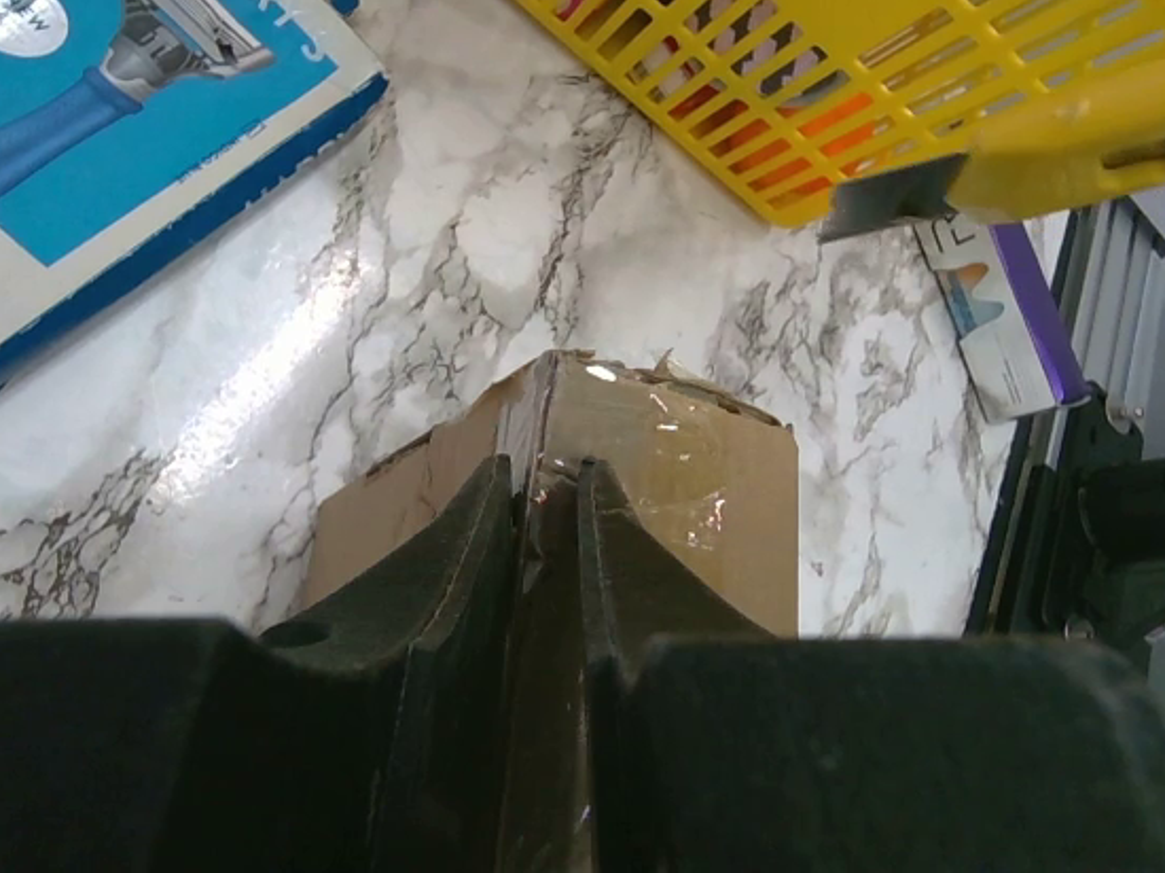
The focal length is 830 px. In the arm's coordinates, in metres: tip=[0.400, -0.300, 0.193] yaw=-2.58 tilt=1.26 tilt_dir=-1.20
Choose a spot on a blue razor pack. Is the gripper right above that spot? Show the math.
Blue razor pack: at (119, 68)
Going straight down, the gripper lands at: (544, 479)
Offset right in the picture ≈ -0.091 m
Offset up in the picture ≈ 0.162 m
Picture right, in the arm's axes = (cos(yaw), sin(yaw)) = (cos(-2.58), sin(-2.58)) = (-0.846, -0.533)
Picture up, in the arm's axes = (-sin(yaw), cos(yaw)) = (0.533, -0.846)
Move = offset right × picture right + offset up × picture up = -0.091 × (-0.846, -0.533) + 0.162 × (0.533, -0.846) = (0.163, -0.089) m
Target = tip + move = (0.400, -0.300) + (0.163, -0.089) = (0.563, -0.389) m
Length of the move = √(0.163² + (-0.089)²) = 0.186 m
Lined up (within 0.02 m)? 0.186 ≥ 0.02, so no
